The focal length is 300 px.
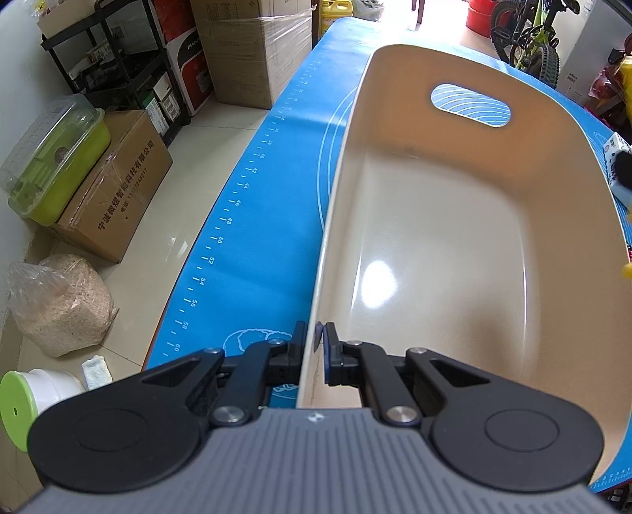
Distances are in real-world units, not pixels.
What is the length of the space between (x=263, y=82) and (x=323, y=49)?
579mm

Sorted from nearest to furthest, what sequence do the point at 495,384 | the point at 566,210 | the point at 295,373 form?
1. the point at 495,384
2. the point at 295,373
3. the point at 566,210

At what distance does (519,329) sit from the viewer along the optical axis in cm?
20.9

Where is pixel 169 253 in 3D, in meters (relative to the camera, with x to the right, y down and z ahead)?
(-0.405, -0.017, 0.740)

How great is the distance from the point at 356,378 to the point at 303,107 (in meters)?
0.314

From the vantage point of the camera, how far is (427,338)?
21.1cm

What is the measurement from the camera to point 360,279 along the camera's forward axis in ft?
0.755

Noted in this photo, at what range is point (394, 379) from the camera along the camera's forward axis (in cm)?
7.5

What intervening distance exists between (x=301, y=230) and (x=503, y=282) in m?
0.186

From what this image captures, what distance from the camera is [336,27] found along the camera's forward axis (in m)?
0.414

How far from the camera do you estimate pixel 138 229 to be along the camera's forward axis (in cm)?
77.0

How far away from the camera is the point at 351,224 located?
23.8 centimetres

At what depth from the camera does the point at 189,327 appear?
8.62 inches

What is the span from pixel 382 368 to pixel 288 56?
109.4 centimetres

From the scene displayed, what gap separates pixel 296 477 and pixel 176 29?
105.6cm

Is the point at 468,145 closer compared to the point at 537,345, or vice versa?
the point at 537,345

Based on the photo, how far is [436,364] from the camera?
0.083m

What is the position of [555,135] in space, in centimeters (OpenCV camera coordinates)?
(22.3, -11.7, 19.0)

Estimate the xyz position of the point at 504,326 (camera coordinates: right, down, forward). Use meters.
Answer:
(0.159, 0.057, 0.211)

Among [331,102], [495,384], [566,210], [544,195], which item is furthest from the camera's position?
[331,102]

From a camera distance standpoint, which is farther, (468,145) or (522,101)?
(468,145)

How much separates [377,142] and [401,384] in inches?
9.84

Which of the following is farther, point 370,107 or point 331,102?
point 331,102
